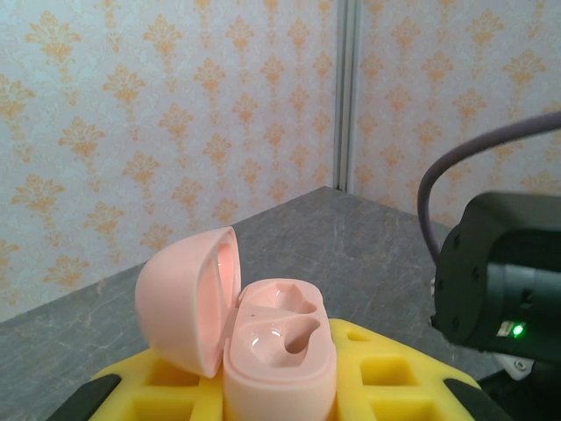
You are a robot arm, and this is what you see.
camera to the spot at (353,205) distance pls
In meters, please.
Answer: 0.760 m
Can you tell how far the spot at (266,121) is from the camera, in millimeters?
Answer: 685 mm
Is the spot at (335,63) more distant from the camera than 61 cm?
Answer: yes
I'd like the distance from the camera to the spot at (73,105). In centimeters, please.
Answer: 45.4 cm
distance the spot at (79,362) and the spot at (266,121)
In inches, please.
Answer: 19.8 in
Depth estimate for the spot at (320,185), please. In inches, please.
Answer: 33.9 in
